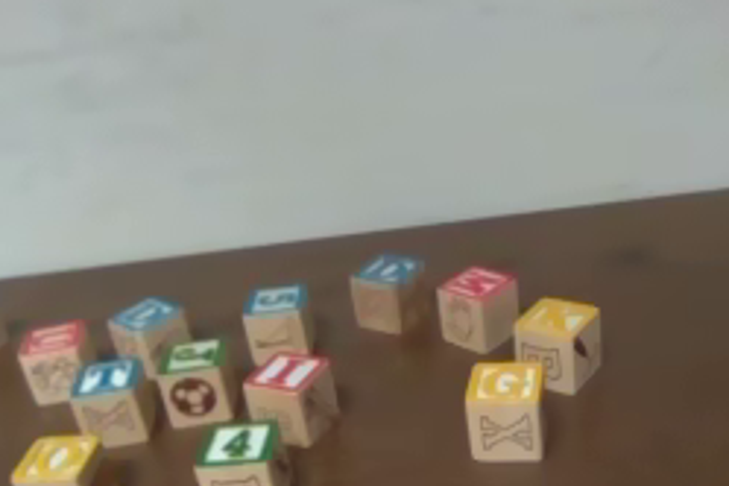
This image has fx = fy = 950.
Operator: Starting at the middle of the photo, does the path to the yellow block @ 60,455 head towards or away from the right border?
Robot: Away from
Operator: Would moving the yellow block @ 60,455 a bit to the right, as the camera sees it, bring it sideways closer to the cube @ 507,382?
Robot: Yes
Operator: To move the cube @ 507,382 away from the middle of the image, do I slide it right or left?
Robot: Right
